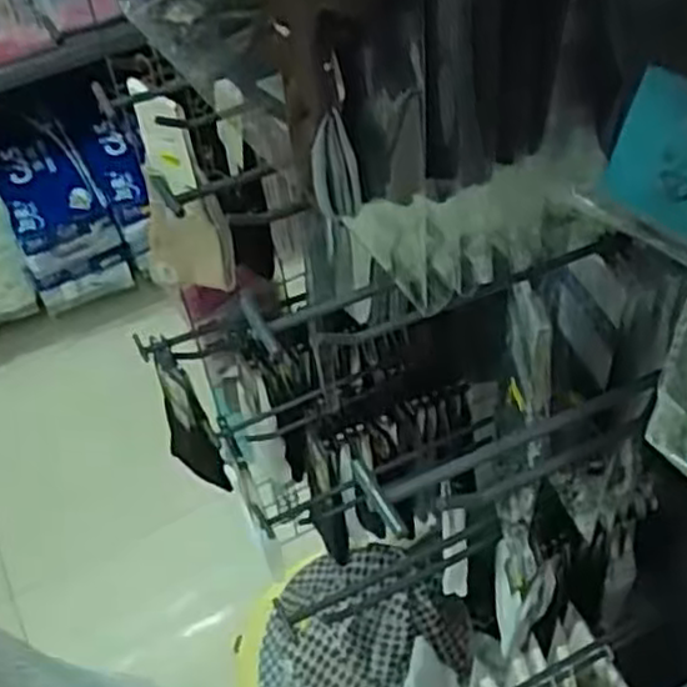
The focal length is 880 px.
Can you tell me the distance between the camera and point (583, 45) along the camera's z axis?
0.321 m

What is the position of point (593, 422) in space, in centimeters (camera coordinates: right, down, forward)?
(19.9, 6.3, 68.4)

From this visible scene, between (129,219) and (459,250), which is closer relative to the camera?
(459,250)

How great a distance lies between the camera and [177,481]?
7.017ft

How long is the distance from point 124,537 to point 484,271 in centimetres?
189.8

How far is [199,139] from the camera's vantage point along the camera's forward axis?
68.0 centimetres

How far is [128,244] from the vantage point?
2.102 m

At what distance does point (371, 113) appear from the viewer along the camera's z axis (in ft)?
1.238

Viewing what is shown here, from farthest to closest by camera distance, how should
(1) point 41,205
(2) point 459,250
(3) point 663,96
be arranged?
(1) point 41,205 → (2) point 459,250 → (3) point 663,96

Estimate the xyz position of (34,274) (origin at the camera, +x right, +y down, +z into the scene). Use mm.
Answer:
(-695, -153, 2025)

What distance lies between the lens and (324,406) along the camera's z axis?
2.994ft

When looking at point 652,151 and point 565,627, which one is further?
point 565,627

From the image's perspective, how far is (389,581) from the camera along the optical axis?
1.224 meters

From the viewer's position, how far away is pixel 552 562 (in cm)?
80.2

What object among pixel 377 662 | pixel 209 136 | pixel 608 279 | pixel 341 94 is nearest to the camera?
pixel 341 94

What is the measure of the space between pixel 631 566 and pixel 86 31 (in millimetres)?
1335

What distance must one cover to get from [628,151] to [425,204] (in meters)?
0.101

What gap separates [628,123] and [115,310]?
1989 mm

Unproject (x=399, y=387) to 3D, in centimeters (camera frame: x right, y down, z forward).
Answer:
(6.2, 5.0, 96.0)

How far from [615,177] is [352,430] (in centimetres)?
59.3

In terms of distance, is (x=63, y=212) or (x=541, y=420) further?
(x=63, y=212)

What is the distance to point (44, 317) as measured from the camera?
2127 mm

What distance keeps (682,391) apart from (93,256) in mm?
1937
